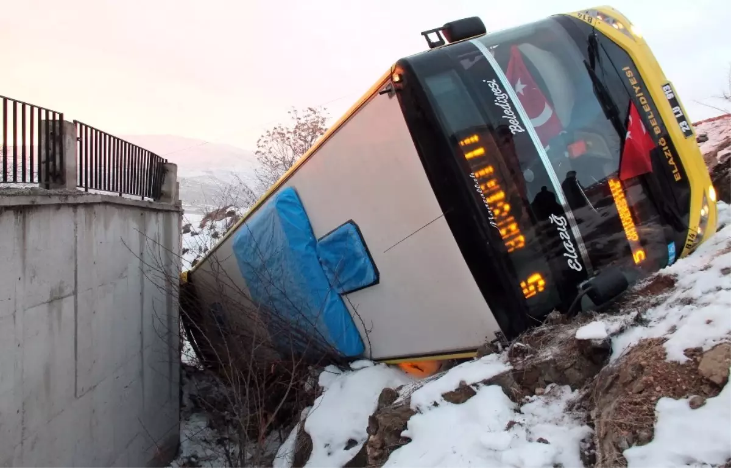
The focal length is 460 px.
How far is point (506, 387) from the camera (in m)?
2.59
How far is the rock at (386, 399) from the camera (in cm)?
318.9
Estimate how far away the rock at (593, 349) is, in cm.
248.2
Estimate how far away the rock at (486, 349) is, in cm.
294.9
